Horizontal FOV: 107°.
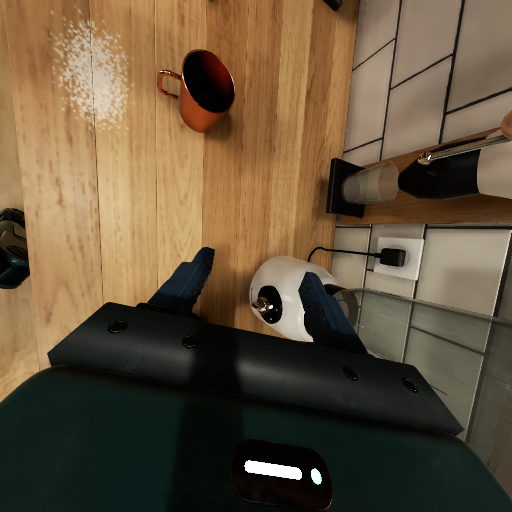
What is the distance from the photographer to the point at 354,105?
48.8cm

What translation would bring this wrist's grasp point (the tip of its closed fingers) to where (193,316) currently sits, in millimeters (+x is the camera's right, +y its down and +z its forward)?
(-120, 102, 200)

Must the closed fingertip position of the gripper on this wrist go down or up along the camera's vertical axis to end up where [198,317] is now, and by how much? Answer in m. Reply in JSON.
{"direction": "down", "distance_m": 0.106}

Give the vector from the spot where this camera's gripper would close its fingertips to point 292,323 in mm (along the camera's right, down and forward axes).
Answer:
(61, 105, 173)

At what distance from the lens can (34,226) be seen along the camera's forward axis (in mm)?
253

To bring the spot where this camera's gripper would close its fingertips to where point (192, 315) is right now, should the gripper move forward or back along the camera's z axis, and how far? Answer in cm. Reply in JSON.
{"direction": "forward", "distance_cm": 19.9}

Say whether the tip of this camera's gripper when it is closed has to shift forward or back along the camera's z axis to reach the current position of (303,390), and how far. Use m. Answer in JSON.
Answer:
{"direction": "back", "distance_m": 0.102}

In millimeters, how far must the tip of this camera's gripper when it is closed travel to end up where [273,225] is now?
303

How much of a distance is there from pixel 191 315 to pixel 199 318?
0.018m

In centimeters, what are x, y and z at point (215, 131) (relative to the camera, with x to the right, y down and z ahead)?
(-7.6, -23.3, 34.9)

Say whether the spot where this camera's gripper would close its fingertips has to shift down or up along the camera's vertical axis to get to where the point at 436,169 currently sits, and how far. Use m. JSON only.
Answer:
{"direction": "up", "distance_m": 0.124}

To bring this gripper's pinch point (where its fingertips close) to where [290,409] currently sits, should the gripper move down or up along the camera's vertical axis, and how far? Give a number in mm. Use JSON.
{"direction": "down", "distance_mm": 25}

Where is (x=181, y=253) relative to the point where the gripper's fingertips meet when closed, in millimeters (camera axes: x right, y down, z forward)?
(-141, -17, 197)

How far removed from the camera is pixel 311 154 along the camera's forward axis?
1.536 feet

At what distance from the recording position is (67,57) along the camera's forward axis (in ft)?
0.808

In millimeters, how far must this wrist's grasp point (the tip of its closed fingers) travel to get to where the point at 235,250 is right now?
255

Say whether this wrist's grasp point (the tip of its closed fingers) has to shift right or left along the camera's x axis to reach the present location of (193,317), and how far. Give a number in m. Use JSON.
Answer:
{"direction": "left", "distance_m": 0.120}

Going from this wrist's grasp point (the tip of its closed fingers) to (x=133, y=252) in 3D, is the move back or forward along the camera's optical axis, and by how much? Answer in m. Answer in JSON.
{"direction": "forward", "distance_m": 0.160}
